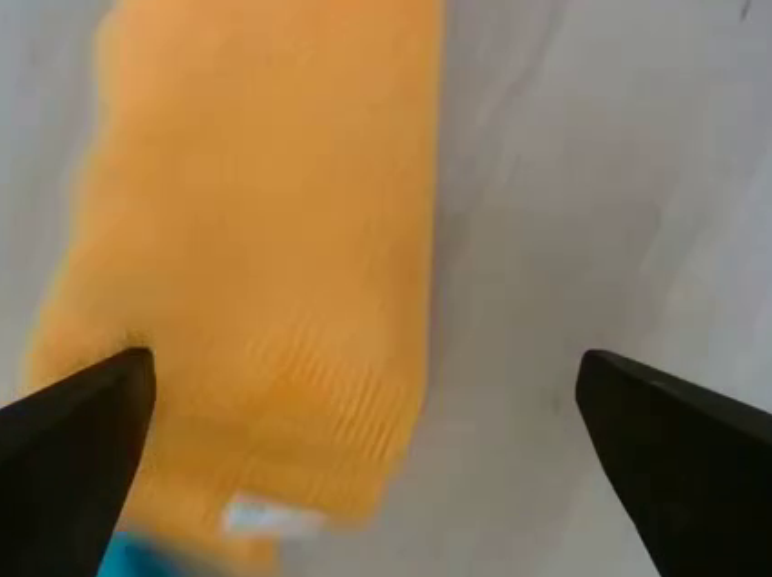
[request] How much space is there between your fingertips and the orange microfiber towel at pixel x=247, y=262? Answer in a sentence.
[reply] The separation between the fingertips and the orange microfiber towel at pixel x=247, y=262 measures 3.6 cm.
